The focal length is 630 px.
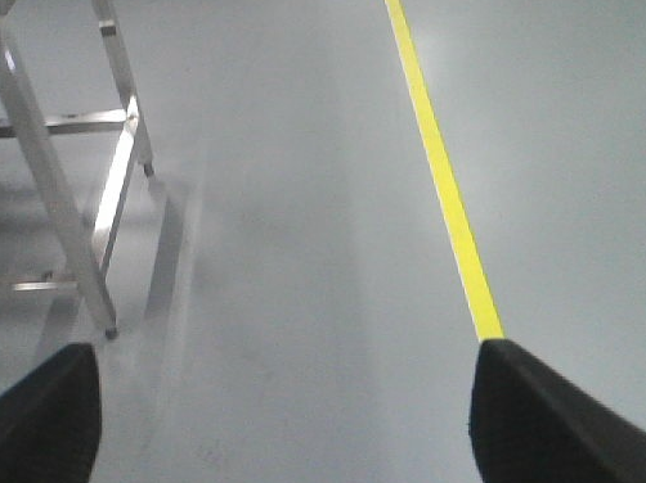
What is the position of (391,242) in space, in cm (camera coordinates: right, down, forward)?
(16.6, 0.1, 155.1)

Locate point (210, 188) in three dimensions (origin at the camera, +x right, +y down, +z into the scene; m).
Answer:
(-0.305, -0.145, 1.703)

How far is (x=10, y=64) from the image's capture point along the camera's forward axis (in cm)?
89.9

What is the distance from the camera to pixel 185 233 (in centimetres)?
158.0

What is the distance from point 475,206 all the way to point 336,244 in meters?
0.379

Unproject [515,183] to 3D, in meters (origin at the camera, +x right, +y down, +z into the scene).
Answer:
(0.503, -0.155, 1.701)

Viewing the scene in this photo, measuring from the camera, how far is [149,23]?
239.0cm

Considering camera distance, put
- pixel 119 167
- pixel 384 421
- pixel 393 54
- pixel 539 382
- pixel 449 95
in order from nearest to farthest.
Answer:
1. pixel 539 382
2. pixel 384 421
3. pixel 119 167
4. pixel 449 95
5. pixel 393 54

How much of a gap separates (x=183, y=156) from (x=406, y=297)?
2.587ft

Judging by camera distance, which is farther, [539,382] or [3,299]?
[3,299]

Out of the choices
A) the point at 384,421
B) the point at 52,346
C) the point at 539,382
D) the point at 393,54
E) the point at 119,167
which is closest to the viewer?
the point at 539,382

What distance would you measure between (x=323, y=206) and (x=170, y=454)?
736 millimetres

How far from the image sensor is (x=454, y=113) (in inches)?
76.15

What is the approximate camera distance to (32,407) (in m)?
0.094

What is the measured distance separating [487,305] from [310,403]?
1.480 ft

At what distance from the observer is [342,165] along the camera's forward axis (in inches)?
69.52

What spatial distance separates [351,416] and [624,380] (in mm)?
532

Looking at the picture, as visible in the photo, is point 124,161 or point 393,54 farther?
point 393,54

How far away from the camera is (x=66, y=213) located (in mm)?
1084

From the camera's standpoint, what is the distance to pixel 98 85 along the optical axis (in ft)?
6.906

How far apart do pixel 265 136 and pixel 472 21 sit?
39.49 inches

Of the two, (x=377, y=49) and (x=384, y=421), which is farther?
(x=377, y=49)

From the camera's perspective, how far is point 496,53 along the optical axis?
86.17 inches
